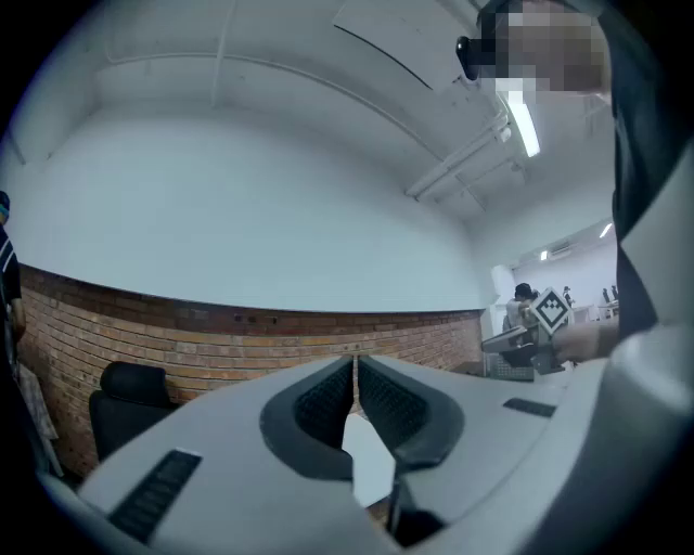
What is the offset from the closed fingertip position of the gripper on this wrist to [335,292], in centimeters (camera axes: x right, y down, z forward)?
(-8.2, 3.2, 82.4)

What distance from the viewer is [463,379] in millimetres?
65

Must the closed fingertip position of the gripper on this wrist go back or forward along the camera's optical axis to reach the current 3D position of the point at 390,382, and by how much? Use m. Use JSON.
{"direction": "back", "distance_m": 0.034}

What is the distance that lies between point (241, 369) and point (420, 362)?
1385mm

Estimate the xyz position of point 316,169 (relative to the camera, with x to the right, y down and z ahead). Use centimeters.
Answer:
(-25.1, -83.8, 112.7)

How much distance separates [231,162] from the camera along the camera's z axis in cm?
79.0

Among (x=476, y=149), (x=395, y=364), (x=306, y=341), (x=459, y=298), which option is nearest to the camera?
(x=395, y=364)

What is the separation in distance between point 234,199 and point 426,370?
107.9 centimetres

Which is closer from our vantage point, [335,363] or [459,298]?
[335,363]

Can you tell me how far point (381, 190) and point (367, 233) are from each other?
0.625 meters

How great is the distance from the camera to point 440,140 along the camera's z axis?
4.715 feet

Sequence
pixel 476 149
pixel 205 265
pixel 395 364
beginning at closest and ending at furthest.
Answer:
pixel 395 364
pixel 205 265
pixel 476 149

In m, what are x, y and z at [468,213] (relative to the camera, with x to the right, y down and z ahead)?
(2.209, -1.183, 2.496)

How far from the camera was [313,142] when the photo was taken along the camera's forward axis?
121.3 centimetres

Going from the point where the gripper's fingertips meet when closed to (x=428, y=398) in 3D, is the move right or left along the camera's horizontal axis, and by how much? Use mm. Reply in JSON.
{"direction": "right", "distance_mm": 26}

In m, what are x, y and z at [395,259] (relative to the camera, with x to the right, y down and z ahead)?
(0.376, -0.143, 1.282)

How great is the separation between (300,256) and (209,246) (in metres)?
0.471

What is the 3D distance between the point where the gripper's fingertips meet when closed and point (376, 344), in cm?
114.0

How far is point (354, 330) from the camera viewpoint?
108.5 cm

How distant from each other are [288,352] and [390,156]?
2.128m

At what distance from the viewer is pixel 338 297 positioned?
36.85 inches

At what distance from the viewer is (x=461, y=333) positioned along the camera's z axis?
183.1 cm

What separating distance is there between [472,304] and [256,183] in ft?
8.780

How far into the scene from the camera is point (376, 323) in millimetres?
1194

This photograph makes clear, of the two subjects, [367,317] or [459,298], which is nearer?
[367,317]

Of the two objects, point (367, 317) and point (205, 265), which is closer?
point (205, 265)

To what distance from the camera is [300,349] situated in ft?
2.873
